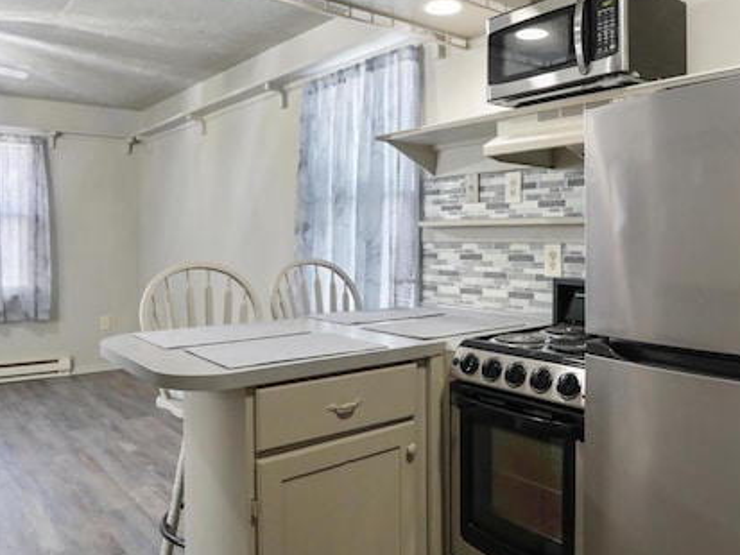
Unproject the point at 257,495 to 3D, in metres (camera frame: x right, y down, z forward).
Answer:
(-0.26, 0.51, 1.51)

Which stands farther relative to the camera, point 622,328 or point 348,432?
point 348,432

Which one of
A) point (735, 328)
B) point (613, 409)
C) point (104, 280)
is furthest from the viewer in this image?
point (104, 280)

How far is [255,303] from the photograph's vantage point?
8.47ft

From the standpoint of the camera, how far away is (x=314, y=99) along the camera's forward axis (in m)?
3.44

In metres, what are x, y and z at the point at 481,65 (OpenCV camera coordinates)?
(0.47, -0.89, 2.52)

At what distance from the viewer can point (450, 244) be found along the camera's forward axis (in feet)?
8.80

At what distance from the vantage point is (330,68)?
339 cm

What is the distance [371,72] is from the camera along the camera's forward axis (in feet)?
9.90

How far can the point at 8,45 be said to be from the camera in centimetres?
381

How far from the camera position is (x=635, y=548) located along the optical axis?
52.7 inches

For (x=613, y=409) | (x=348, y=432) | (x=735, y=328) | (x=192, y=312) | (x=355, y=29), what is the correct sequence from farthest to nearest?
(x=355, y=29)
(x=192, y=312)
(x=348, y=432)
(x=613, y=409)
(x=735, y=328)

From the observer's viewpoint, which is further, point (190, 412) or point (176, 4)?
point (176, 4)

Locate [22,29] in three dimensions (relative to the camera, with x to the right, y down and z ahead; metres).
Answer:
(-1.98, -1.42, 3.50)

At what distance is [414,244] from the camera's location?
278 cm

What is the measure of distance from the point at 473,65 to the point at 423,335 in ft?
4.12

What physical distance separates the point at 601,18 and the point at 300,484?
1487 mm

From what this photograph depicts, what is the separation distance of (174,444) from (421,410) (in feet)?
7.49

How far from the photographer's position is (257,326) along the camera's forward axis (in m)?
2.15

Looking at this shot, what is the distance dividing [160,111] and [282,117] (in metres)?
2.06

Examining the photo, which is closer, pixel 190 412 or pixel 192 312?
pixel 190 412

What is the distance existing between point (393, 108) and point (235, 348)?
159cm

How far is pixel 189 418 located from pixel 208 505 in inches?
9.5
